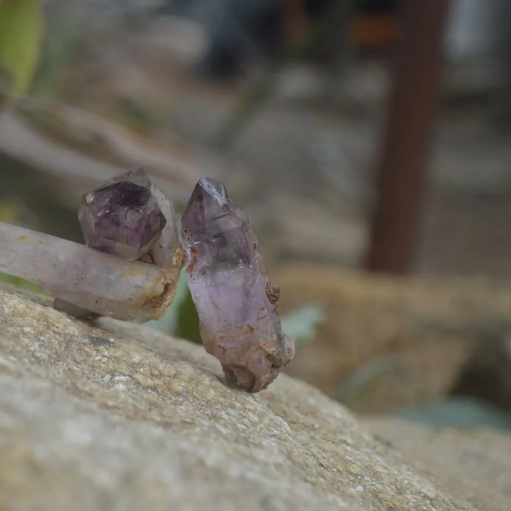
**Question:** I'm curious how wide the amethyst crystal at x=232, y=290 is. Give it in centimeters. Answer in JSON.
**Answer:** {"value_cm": 1.2}

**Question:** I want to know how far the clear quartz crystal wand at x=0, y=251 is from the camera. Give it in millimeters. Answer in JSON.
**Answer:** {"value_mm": 168}

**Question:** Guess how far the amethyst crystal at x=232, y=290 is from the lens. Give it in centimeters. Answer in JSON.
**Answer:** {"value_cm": 16.6}

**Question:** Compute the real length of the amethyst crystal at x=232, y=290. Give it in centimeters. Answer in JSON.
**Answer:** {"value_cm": 3.4}

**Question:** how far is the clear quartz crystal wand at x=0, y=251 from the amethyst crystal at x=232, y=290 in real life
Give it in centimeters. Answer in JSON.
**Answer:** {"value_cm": 3.7}

